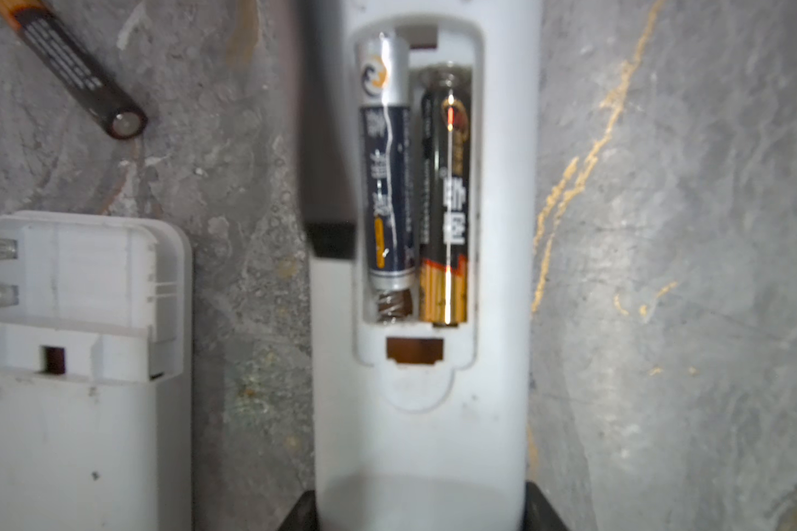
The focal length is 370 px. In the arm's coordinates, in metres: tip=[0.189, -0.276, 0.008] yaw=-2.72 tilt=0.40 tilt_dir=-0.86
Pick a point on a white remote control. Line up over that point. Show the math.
White remote control: at (423, 414)
Going straight down, the gripper lands at: (413, 511)
Gap right in the picture ≈ 0.003 m
Gap up in the picture ≈ 0.029 m
Picture right, in the arm's axes = (cos(yaw), sin(yaw)) = (cos(-2.72), sin(-2.72)) = (-0.912, -0.409)
Picture up, in the arm's axes = (-sin(yaw), cos(yaw)) = (0.409, -0.912)
Move = gap right × picture right + gap up × picture up = 0.003 × (-0.912, -0.409) + 0.029 × (0.409, -0.912) = (0.009, -0.028) m
Target = tip + move = (0.189, -0.276) + (0.009, -0.028) = (0.198, -0.304) m
Distance to move = √(0.009² + (-0.028)²) = 0.029 m
Already lined up (within 0.02 m)? 0.029 ≥ 0.02, so no
